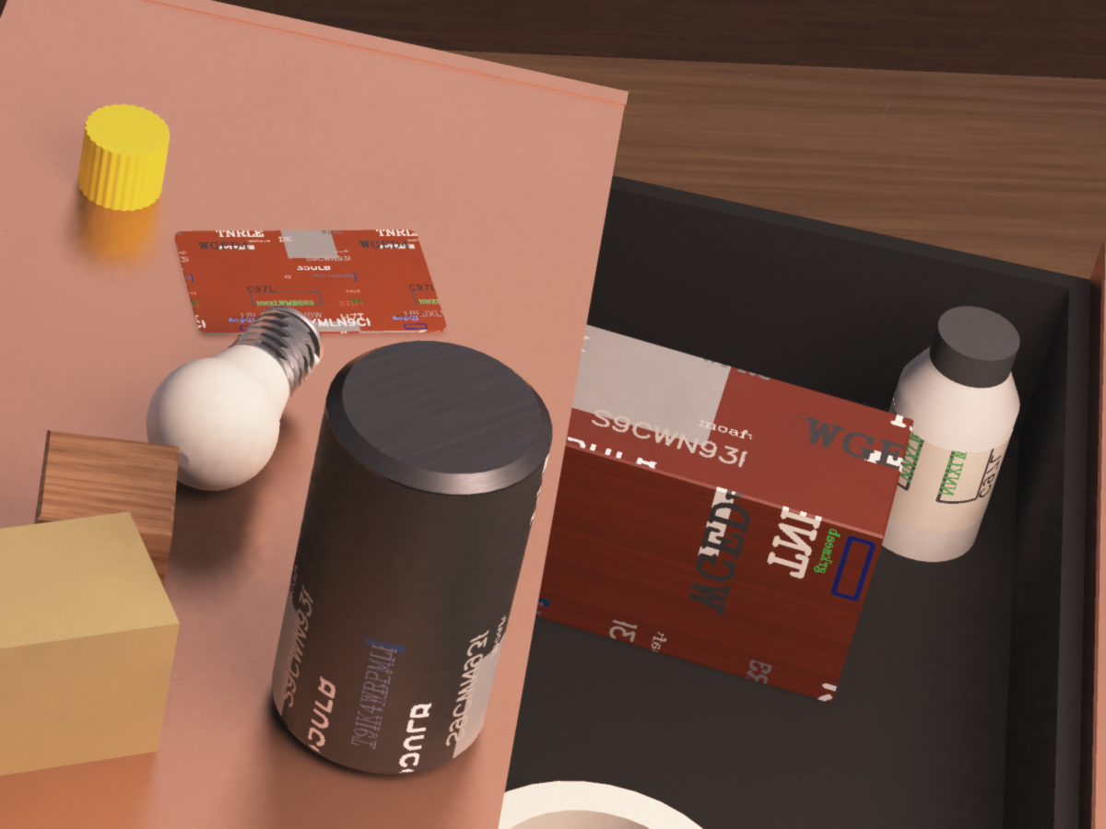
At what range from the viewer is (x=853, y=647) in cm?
147.5

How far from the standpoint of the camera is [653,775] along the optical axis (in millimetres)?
1408

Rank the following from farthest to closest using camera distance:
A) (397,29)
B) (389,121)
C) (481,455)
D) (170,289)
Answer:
(397,29) → (389,121) → (170,289) → (481,455)

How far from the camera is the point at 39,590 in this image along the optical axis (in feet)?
3.93

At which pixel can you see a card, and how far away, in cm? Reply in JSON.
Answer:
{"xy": [310, 279], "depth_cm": 141.2}

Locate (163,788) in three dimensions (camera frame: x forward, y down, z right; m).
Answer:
(1.221, 0.111, -0.115)

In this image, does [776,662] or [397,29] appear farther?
[397,29]

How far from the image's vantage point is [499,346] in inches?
55.32

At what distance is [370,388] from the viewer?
1186mm

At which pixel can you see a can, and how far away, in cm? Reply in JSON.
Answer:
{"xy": [409, 555], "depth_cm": 117.9}

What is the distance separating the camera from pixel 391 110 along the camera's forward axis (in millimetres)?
1496

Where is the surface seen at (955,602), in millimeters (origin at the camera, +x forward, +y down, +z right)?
(1504, 69, 146)

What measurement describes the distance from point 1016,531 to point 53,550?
45.5cm

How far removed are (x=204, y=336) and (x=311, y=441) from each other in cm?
6.0

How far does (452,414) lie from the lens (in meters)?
1.18

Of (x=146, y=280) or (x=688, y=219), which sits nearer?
(x=146, y=280)

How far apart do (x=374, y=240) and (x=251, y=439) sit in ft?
0.51

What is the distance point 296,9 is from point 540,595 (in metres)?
2.04

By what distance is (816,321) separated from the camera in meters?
1.56
